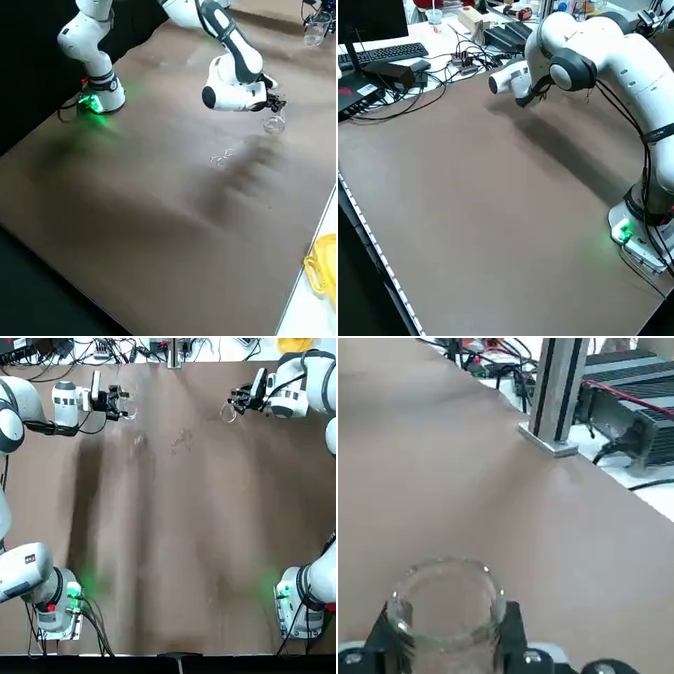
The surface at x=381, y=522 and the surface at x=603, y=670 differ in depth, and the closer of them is the surface at x=603, y=670.
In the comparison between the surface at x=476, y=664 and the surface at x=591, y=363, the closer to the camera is the surface at x=476, y=664.
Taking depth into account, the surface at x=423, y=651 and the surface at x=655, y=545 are 31.2 cm apart.
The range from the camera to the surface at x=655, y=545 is 39.7 cm.
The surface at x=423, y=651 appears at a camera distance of 13.1 cm.
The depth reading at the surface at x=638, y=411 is 52.3 cm.
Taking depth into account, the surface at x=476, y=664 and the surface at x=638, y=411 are 45.4 cm apart.
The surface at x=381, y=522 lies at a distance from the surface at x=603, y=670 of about 29.5 cm.
